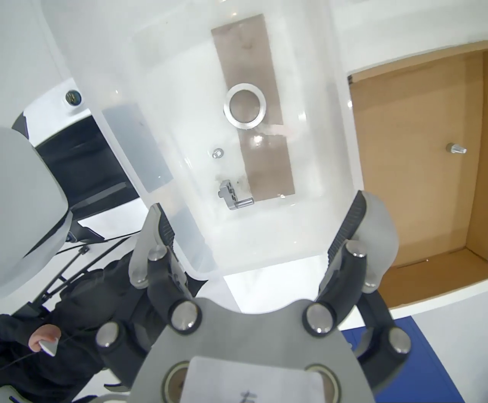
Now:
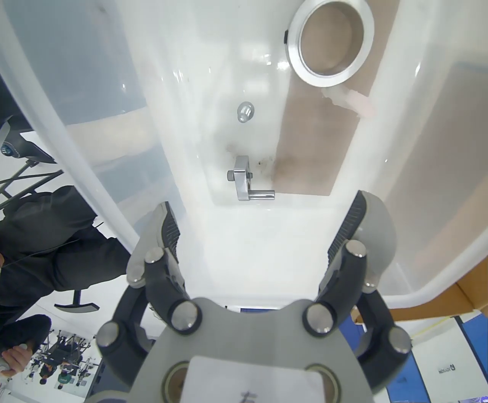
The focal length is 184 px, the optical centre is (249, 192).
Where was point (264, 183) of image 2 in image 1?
[245, 195]
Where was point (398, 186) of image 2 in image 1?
[341, 171]
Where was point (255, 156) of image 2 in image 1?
[234, 178]
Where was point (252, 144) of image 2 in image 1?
[228, 171]
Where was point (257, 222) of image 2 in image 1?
[253, 230]
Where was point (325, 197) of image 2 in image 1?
[292, 195]
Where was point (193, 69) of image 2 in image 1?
[185, 140]
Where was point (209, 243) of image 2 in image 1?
[224, 259]
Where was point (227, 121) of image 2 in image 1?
[209, 162]
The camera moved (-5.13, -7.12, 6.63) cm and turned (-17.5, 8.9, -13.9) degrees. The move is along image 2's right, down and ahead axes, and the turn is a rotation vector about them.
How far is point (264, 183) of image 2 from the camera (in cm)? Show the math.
In image 1: (245, 195)
Lens distortion: small
With the camera's turn undone = (245, 195) rotated by (17.5, -8.9, 13.9) degrees = (222, 133)
Parallax in y = 133 - 183 = -50 px
Pixels from centre = 133 - 192 = -59 px
Depth = (focal length * move down - pixels from centre * move ahead) / parallax = (184 * (-7.12) - (-59) * 6.63) / (-50) = (-1310.08 - (-391.17)) / (-50) = -918.91 / (-50) = 18.4 cm
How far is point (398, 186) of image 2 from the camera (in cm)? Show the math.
In image 1: (341, 171)
Lens distortion: small
With the camera's turn undone = (341, 171) rotated by (17.5, -8.9, 13.9) degrees = (321, 134)
Parallax in x = 321 - 398 = -77 px
Pixels from centre = 321 - 249 = 72 px
Depth = (focal length * move right - pixels from centre * move ahead) / parallax = (184 * (-5.13) - 72 * 6.63) / (-77) = (-943.92 - 477.36) / (-77) = -1421.28 / (-77) = 18.5 cm
